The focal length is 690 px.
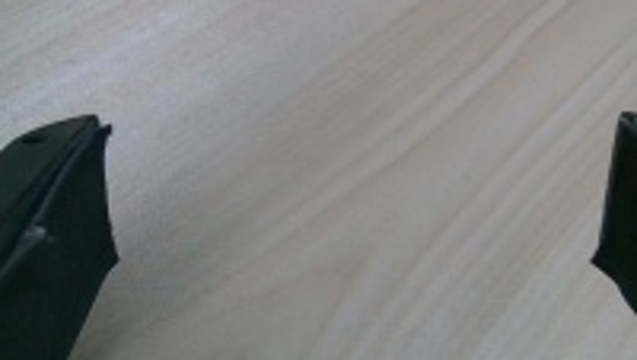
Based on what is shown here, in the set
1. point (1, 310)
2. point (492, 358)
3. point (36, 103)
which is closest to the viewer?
point (1, 310)

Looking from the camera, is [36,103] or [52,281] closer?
[52,281]

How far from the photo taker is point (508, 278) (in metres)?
0.166

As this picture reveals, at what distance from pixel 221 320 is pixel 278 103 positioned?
0.159 feet

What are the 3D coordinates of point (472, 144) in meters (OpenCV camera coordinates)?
(0.038, -0.009, 0.172)

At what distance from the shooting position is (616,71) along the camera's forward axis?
0.199m

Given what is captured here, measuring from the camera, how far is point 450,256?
162 millimetres

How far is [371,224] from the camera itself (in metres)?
0.156

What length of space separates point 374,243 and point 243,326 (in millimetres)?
35

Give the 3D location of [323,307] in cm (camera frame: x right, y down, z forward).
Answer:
(0.1, 2.6, 14.7)

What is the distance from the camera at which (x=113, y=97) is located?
5.52 inches

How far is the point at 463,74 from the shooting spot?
0.581 feet

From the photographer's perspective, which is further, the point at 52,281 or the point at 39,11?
the point at 39,11

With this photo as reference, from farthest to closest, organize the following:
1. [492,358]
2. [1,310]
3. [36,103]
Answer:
[492,358], [36,103], [1,310]

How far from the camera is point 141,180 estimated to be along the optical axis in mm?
138

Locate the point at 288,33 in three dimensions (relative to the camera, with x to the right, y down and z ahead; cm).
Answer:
(-0.7, -3.5, 16.0)

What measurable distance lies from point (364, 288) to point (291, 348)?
2.1 cm

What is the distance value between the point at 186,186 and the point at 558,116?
103 millimetres

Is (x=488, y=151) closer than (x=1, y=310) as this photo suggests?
No

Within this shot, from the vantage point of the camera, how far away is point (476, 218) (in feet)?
0.548

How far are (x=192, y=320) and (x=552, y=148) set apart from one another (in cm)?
10.3

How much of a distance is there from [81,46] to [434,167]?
0.278ft

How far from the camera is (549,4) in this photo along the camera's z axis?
196 mm
